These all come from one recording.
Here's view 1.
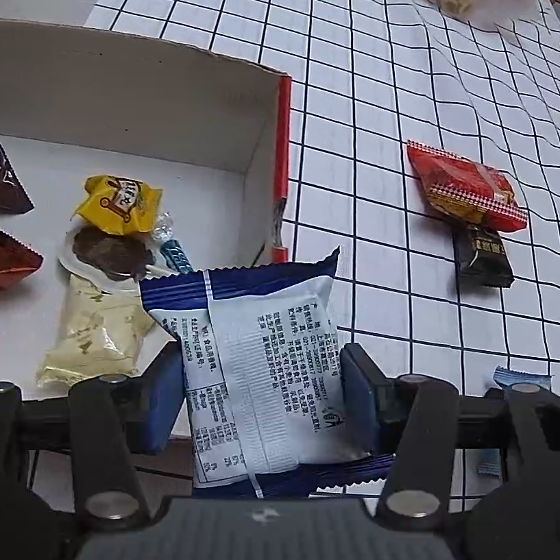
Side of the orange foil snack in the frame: right.
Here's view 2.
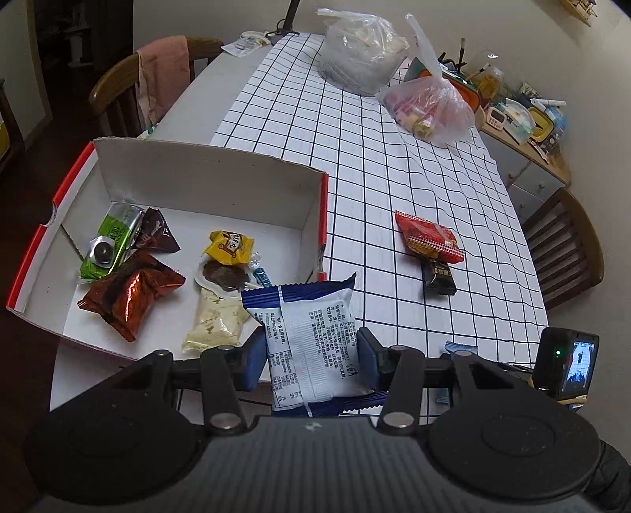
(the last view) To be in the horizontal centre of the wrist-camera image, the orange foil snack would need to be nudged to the left.
